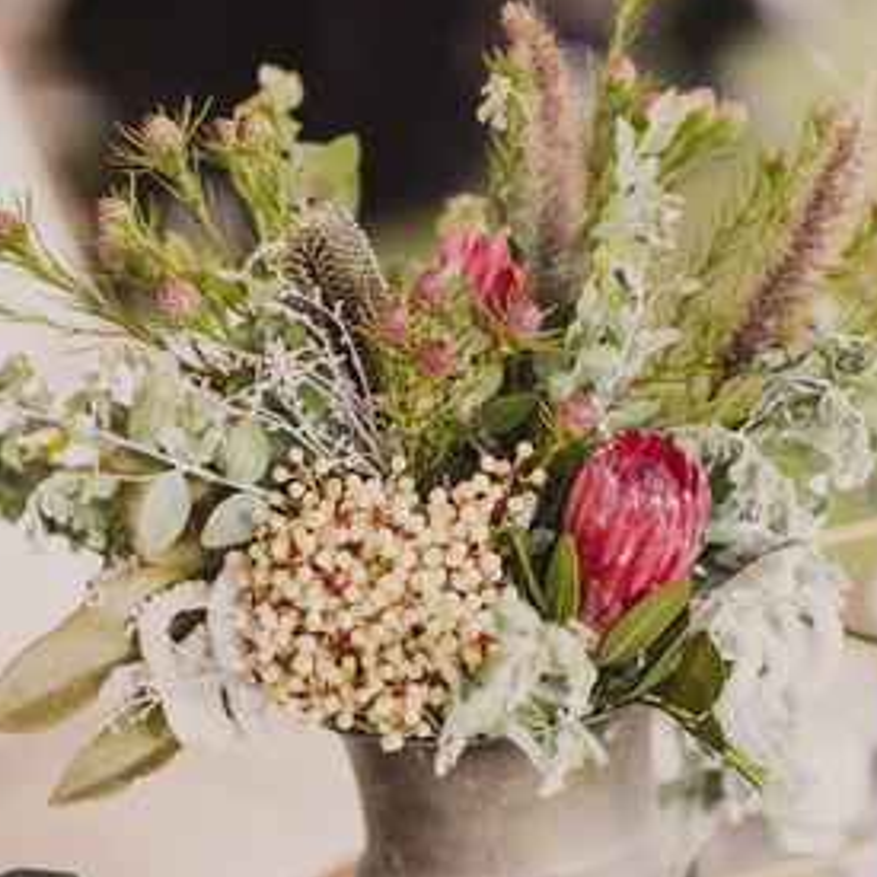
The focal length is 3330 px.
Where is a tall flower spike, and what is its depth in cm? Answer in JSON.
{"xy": [546, 154], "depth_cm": 126.1}
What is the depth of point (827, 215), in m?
1.256
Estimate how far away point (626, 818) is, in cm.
132.7
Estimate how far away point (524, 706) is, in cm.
123.9
